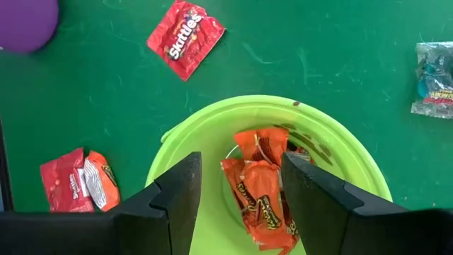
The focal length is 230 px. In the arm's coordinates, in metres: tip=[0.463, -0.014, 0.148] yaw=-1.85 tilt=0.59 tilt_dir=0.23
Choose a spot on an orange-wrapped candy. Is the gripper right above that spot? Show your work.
Orange-wrapped candy: at (261, 191)
Going straight down, the gripper lands at: (271, 163)
Error right in the picture ≈ -0.008 m
Error up in the picture ≈ -0.023 m
Picture right, in the arm's axes = (cos(yaw), sin(yaw)) = (cos(-1.85), sin(-1.85)) = (-0.276, -0.961)
Picture up, in the arm's axes = (-sin(yaw), cos(yaw)) = (0.961, -0.276)
Move = error right × picture right + error up × picture up = -0.008 × (-0.276, -0.961) + (-0.023) × (0.961, -0.276) = (-0.020, 0.014) m
New position = tip + move = (0.463, -0.014) + (-0.020, 0.014) = (0.443, 0.000) m
Length of the move = √((-0.020)² + 0.014²) = 0.024 m
Lined up (within 0.02 m)? 0.024 ≥ 0.02, so no
